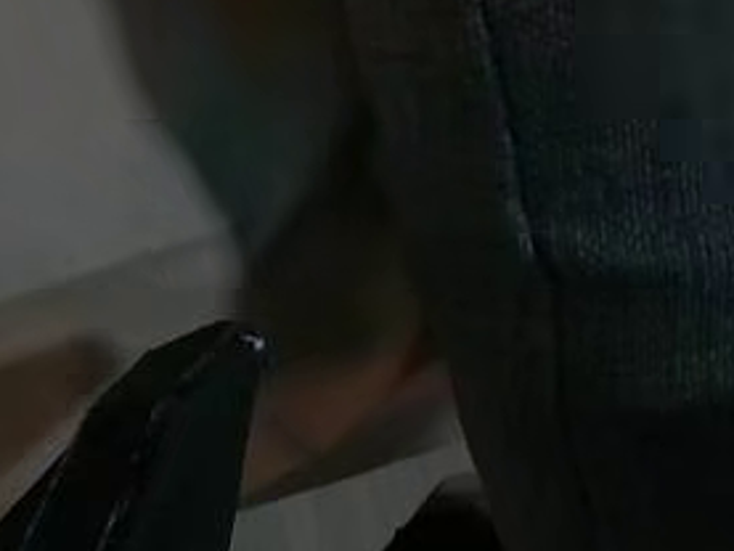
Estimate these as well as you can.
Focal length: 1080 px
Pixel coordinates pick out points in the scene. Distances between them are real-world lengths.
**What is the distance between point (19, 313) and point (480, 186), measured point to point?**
Approximately 6.8 cm

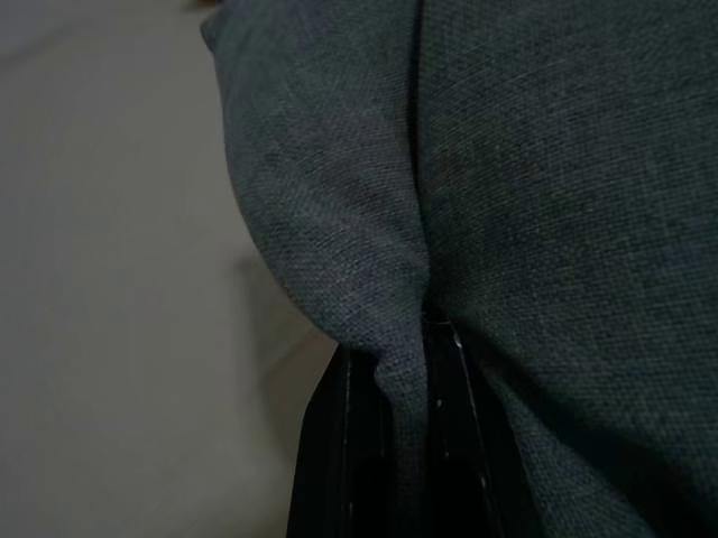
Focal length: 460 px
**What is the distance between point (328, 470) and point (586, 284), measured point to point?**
Approximately 5.0 cm

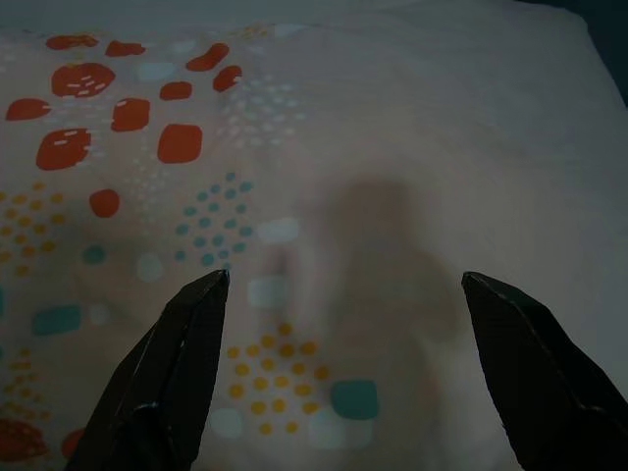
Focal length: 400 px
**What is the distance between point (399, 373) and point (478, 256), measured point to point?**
Approximately 8.1 cm

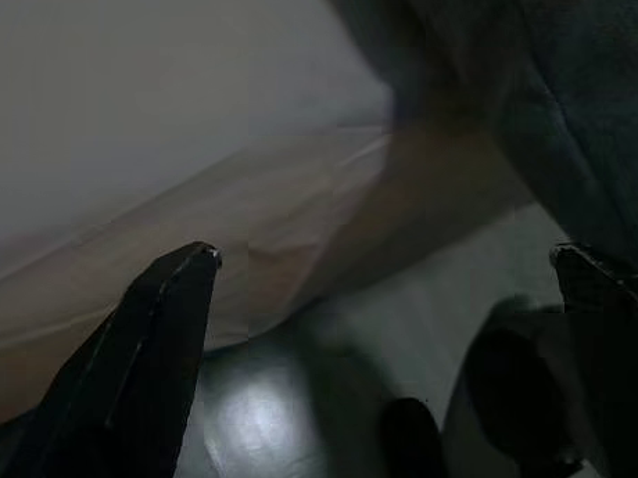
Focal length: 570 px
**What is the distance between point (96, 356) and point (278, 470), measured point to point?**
Approximately 59.7 cm

